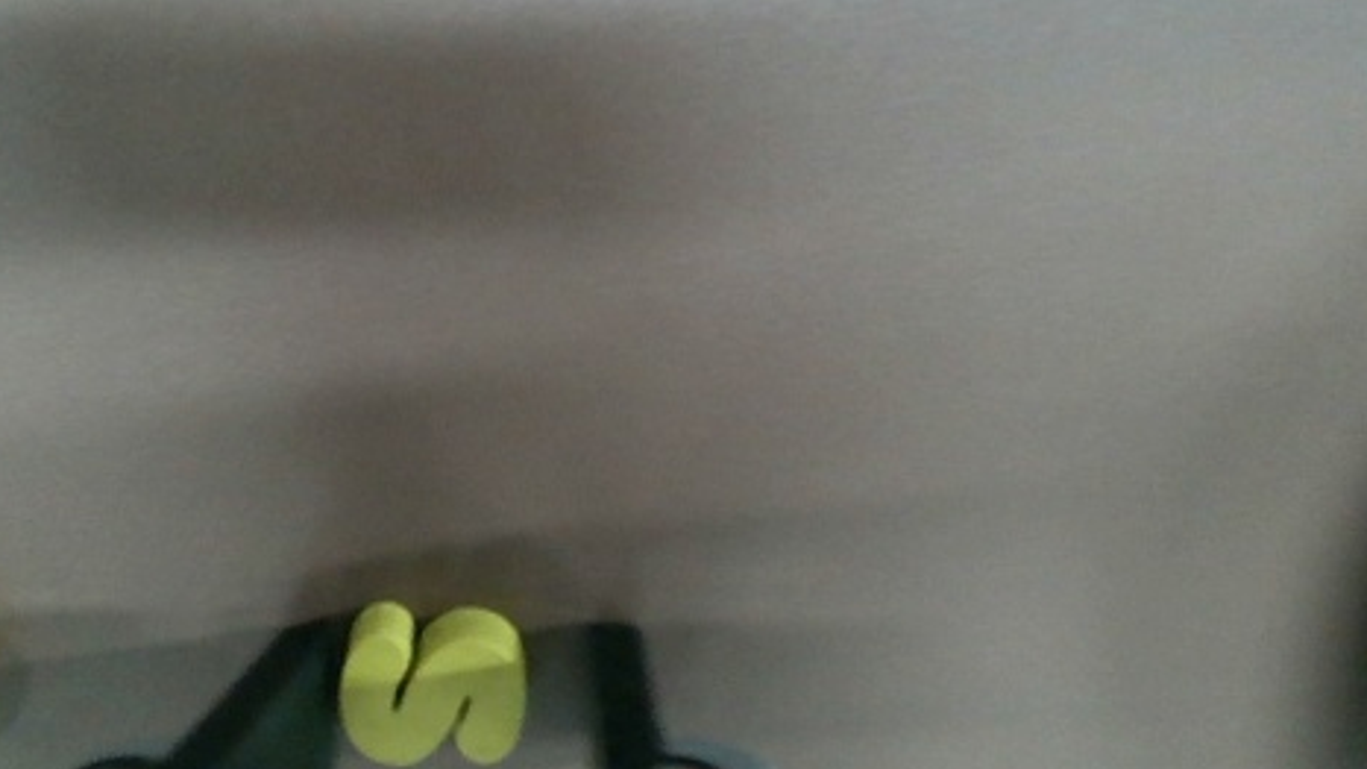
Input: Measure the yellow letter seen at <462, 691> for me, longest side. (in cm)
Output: 2.3 centimeters
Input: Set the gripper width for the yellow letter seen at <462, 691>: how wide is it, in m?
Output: 0.016 meters
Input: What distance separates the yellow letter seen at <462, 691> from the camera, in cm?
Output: 14.7 centimeters
